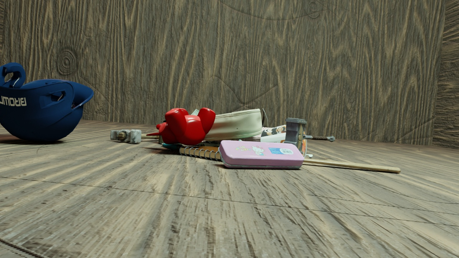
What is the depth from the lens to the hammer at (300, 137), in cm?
100.8
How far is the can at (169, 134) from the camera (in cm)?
122.7
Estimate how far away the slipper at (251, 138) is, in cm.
118.3
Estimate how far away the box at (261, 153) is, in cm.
80.2
